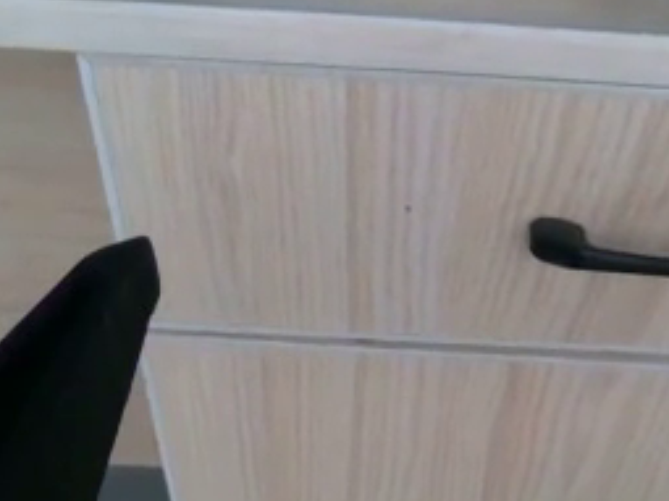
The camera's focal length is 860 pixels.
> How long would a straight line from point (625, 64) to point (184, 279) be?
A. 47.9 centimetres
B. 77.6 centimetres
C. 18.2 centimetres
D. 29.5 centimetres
C. 18.2 centimetres
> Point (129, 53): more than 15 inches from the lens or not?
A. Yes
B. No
B. No
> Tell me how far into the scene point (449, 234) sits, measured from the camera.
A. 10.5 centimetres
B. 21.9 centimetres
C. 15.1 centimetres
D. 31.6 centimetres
D. 31.6 centimetres
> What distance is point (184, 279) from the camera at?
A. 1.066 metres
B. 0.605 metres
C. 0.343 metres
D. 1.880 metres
C. 0.343 metres
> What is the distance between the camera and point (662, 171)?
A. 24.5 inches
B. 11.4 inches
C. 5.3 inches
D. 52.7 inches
B. 11.4 inches
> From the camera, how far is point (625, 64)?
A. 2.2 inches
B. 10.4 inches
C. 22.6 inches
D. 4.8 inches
B. 10.4 inches
